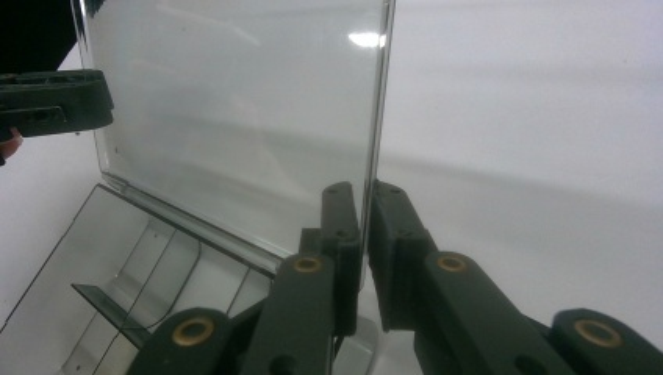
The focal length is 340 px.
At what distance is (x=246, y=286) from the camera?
185 mm

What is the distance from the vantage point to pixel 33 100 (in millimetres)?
161

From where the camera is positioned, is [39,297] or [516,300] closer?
[516,300]

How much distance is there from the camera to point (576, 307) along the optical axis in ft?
0.416

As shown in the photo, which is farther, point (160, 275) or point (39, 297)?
point (39, 297)

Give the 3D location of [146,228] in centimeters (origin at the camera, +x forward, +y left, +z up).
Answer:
(23.6, 12.9, -2.9)

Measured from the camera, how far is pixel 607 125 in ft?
0.488

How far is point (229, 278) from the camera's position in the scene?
0.628 feet

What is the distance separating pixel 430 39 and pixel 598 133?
0.348 ft

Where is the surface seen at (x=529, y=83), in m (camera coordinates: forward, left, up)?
(0.171, -0.101, 0.053)

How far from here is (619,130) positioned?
0.479ft

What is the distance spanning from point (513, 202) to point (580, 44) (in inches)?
3.61

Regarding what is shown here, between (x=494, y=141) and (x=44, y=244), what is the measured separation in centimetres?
34.7

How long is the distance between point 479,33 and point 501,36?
1.3 cm

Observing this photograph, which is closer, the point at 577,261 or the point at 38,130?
the point at 577,261

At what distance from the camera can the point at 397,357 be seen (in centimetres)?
14.3

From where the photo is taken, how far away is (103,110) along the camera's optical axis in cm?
17.5

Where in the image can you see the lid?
[236, 102]
